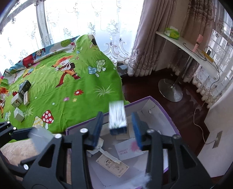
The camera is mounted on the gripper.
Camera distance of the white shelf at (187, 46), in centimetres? 55.9 centimetres
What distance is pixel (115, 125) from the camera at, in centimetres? 10.4 centimetres
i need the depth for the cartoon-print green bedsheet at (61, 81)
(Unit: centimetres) 32.8 centimetres
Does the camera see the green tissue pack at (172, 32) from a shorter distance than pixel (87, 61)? no
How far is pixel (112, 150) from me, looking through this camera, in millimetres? 248 millimetres
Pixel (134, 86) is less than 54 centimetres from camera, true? no
